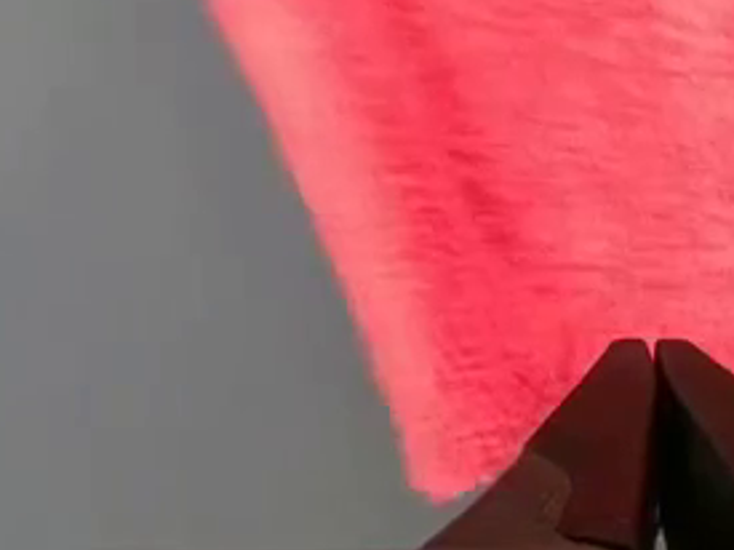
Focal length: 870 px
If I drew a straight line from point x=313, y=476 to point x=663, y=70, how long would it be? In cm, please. Close to 10.3cm.
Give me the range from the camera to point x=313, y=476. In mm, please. Close to 178mm.
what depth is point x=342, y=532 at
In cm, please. Approximately 17.2cm.
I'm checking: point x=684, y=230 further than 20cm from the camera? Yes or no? No
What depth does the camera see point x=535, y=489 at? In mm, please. I'd say 67mm.
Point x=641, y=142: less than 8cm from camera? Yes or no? No
